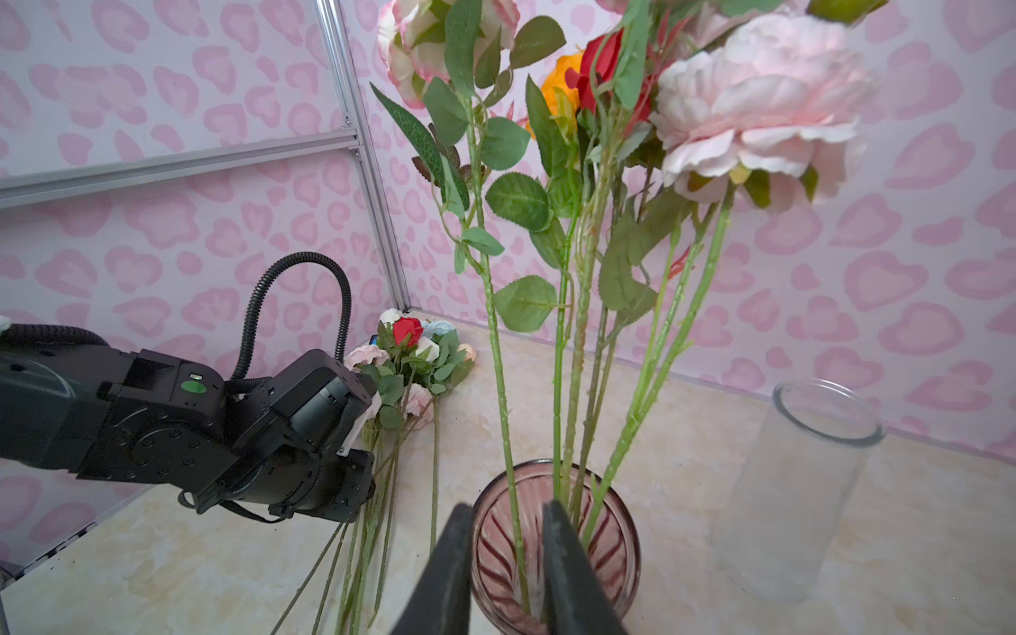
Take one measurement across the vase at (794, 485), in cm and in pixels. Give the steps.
Real size ≈ 21.0 cm
Endpoints: (745, 591), (841, 386)
Apparent size = √((841 - 745)² + (591 - 386)²) = 226 px
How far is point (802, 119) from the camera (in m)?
0.12
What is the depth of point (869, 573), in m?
0.35
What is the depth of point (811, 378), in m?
0.53
